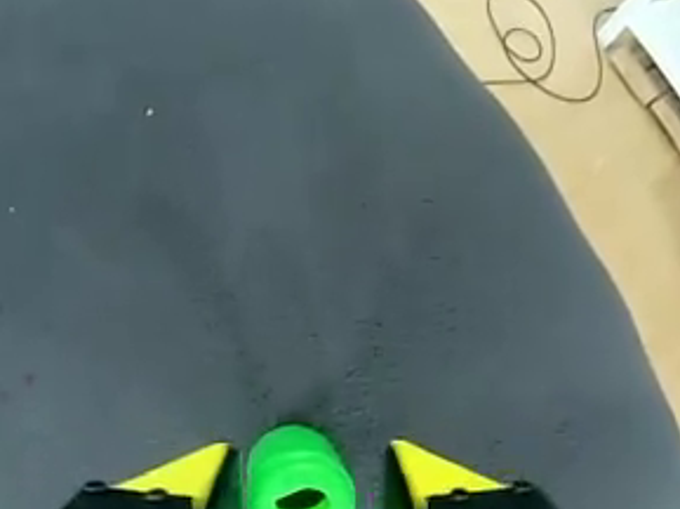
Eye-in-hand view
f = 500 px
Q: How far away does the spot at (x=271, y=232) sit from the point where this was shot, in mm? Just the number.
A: 155
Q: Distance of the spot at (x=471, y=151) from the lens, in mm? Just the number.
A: 170
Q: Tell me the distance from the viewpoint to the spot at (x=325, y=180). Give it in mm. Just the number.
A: 161
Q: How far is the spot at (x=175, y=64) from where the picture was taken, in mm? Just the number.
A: 166
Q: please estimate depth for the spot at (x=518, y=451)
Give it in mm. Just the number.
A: 147
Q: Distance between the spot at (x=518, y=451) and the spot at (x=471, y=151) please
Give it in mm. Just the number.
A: 104
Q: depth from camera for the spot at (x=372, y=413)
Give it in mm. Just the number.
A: 145
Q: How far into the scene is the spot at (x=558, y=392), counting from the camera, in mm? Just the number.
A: 153
